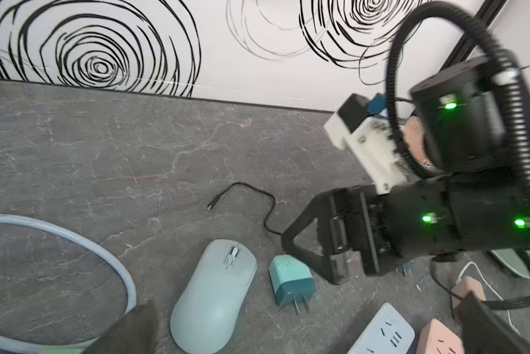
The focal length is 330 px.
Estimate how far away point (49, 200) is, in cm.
34.5
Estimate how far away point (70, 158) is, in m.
0.394
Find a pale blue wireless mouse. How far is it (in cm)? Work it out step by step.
Pixel: (207, 309)
Opposite edges: (186, 287), (240, 308)
Size in pixels = sqrt((240 - 186)**2 + (308 - 287)**2) = 58 px
Real size ~ 5.5 cm
Distance from the camera = focal length * real size / size in pixels = 330 * 5.5 / 58 = 31.3 cm
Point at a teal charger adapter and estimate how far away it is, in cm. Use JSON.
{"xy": [290, 275], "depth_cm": 36.2}
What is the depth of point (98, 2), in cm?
46.7
